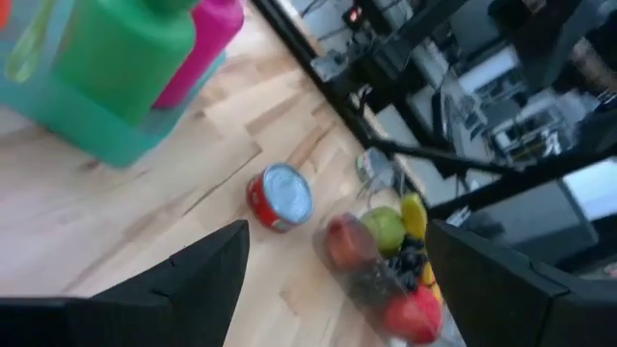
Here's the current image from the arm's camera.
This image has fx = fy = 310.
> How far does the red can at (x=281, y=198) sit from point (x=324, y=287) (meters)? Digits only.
0.133
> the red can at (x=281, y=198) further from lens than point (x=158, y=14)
yes
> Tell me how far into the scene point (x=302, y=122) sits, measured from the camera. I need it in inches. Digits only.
22.0
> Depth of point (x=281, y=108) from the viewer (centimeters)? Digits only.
53.3
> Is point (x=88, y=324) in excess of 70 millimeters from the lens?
no
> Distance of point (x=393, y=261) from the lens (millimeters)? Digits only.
452
